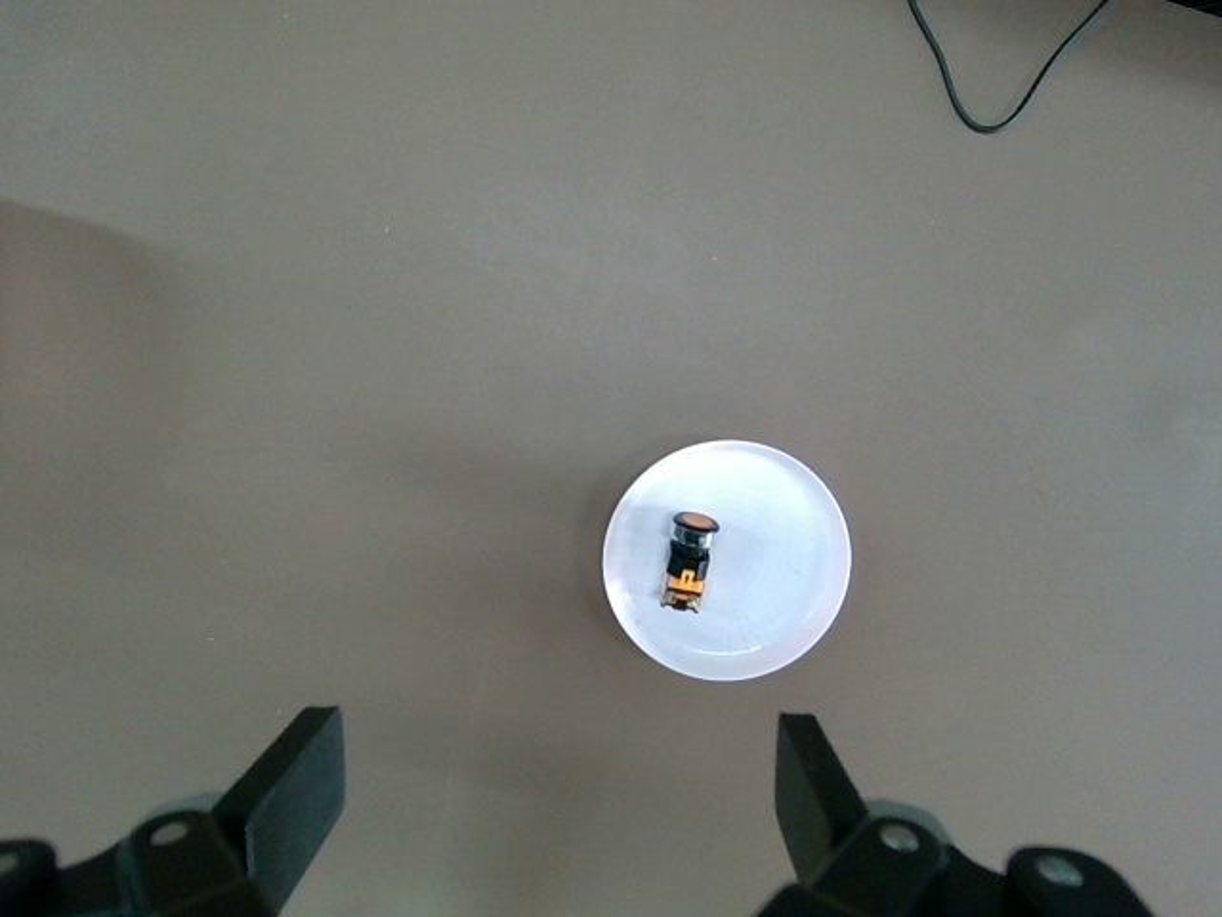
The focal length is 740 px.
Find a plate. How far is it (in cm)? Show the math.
Position in the image: (783, 553)
Endpoints: (604, 561), (850, 561)
Apparent size = 850 - 604 = 246 px
Physical size ≈ 18.5 cm
Depth = focal length * physical size / apparent size = 740 * 18.5 / 246 = 55.7 cm
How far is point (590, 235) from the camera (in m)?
0.54
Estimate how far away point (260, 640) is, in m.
0.58
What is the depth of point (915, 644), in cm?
57.7
